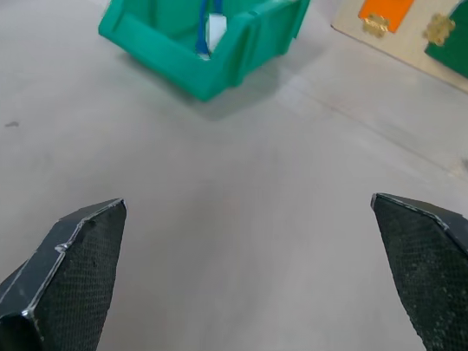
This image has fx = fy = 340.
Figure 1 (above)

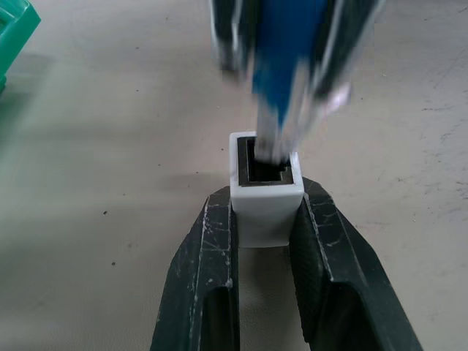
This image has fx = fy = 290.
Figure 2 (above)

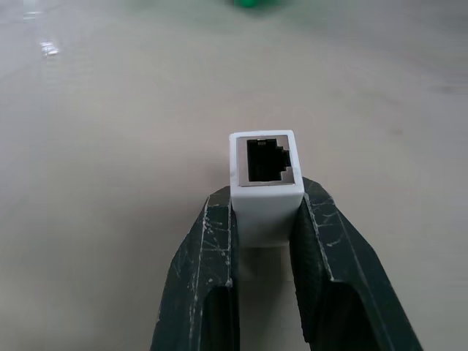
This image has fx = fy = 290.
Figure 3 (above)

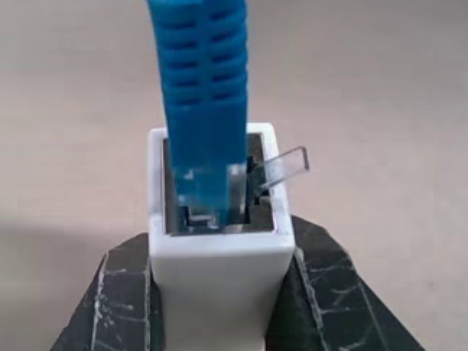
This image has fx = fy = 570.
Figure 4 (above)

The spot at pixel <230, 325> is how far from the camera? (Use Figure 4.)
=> Roughly 8.3 cm.
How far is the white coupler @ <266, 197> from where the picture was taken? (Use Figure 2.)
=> Roughly 7.3 cm from the viewpoint.
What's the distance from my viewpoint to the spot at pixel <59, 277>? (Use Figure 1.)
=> It's 6.2 cm away.
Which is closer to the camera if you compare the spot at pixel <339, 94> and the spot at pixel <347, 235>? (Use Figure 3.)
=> The spot at pixel <347, 235>, it seems.
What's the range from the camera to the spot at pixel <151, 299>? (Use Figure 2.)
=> 8.4 cm from the camera.
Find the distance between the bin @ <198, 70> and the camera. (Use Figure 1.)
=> 26.4 cm, roughly.
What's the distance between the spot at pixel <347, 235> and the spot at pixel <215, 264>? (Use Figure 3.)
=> My estimate is 3.0 cm.
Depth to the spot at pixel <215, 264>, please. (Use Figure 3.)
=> 6.0 cm.
